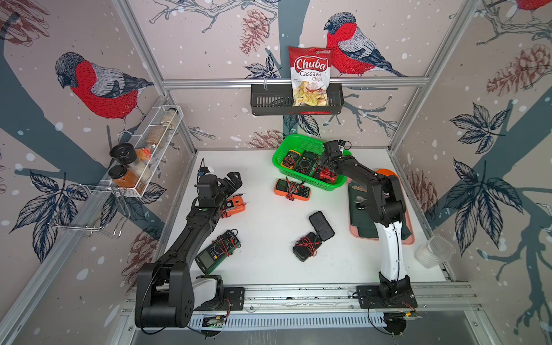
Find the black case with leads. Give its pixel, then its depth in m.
(306, 246), 0.820 m
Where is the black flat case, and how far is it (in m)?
(322, 226), 0.887 m
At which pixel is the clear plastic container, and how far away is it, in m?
(439, 250), 0.904 m
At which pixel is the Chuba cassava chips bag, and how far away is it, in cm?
(311, 85), 85.1 cm
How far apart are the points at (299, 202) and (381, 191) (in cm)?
44.5
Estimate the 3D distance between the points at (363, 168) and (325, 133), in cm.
55.3
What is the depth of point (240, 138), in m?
1.231
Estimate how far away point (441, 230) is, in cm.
90.4
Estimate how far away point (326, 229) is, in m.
0.880
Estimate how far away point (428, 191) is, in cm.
98.2
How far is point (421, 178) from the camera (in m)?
1.027
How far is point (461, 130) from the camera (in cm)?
78.8
